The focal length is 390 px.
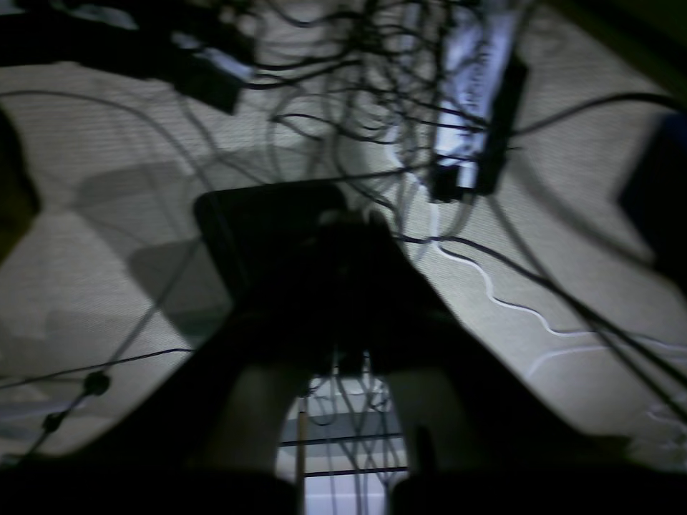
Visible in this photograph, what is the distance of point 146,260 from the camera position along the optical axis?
2.992 ft

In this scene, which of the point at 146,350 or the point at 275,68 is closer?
the point at 275,68

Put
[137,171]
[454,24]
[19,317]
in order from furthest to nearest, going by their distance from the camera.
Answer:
[19,317] > [137,171] > [454,24]

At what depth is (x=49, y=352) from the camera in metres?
1.17

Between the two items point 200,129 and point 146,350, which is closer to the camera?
point 200,129

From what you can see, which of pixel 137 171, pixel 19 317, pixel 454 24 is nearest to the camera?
pixel 454 24

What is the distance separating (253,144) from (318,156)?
0.389 feet

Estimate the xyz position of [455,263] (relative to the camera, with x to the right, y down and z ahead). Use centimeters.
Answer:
(26.2, 1.4, 90.2)

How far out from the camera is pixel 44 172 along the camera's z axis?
0.77 metres

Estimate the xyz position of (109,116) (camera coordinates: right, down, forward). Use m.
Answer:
(-0.405, -0.244, 0.685)

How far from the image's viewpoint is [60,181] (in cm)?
78.0

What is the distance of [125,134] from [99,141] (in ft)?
0.18

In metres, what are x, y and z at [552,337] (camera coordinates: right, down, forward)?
(0.589, 0.225, 1.073)

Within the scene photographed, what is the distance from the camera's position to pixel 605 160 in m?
0.70

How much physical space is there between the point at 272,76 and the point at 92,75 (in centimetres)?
29.0

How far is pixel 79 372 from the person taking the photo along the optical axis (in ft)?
4.08

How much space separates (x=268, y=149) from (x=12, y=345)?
1051 millimetres

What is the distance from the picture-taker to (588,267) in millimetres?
878

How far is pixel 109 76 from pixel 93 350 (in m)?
0.86

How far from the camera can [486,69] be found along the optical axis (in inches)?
22.87

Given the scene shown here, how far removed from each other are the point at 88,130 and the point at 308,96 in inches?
15.92

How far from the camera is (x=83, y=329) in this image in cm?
110.1

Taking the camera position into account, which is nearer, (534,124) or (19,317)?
(534,124)
